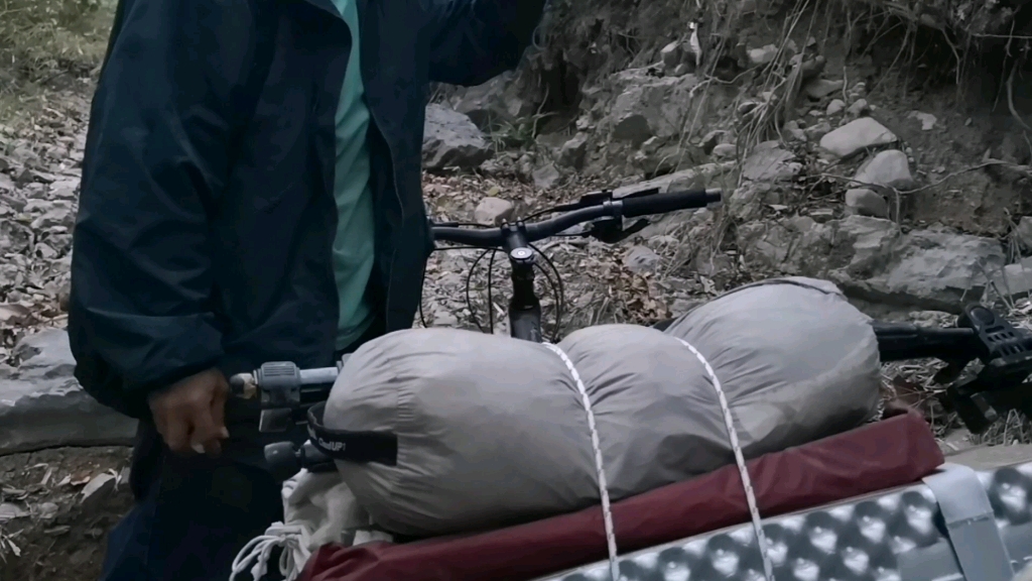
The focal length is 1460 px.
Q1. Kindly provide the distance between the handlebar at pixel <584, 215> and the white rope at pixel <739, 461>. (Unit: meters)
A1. 0.78

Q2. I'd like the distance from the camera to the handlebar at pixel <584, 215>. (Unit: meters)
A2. 1.97

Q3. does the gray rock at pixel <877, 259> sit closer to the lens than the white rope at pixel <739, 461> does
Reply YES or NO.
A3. NO

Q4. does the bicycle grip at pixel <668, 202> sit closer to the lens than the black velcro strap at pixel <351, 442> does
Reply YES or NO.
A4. NO

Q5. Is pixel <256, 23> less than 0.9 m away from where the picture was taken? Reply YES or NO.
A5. NO

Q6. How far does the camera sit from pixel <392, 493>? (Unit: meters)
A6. 1.20

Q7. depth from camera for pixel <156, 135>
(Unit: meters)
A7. 1.49

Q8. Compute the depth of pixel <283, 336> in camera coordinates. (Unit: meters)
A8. 1.63

